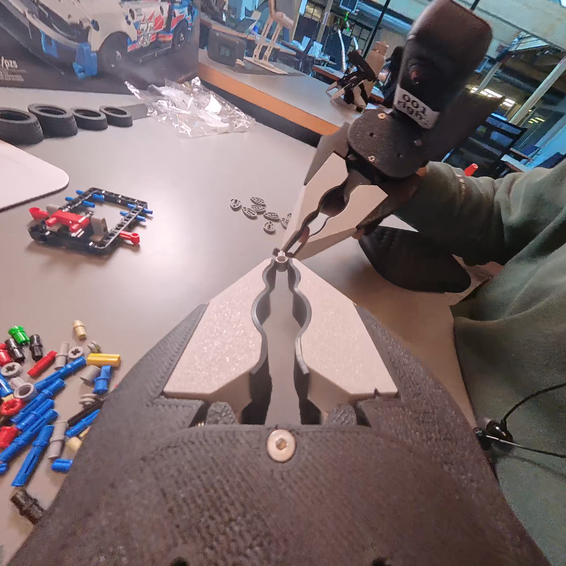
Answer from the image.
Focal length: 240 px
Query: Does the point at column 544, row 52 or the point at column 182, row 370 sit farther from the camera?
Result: point at column 544, row 52
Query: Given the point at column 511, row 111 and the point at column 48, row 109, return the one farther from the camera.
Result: point at column 511, row 111
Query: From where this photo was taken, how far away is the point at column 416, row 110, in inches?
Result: 7.5
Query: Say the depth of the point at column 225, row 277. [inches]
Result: 9.3
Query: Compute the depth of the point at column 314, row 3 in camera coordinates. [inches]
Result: 181.8
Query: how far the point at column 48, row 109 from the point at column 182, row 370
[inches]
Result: 17.3
